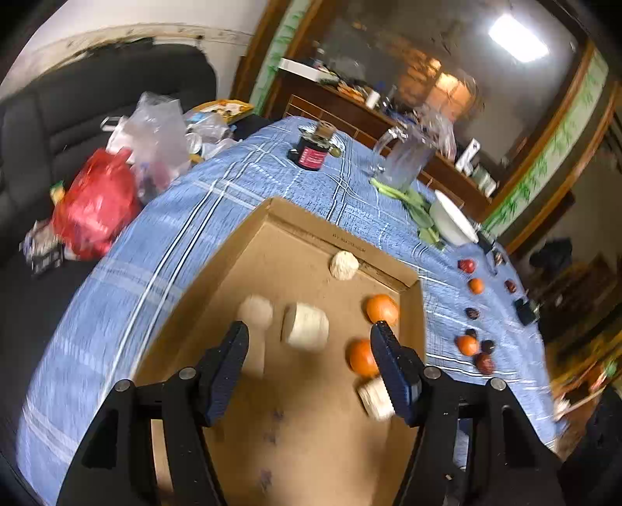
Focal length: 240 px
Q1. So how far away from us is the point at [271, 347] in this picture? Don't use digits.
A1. Seven inches

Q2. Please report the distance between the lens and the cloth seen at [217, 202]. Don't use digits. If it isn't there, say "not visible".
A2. Ten inches

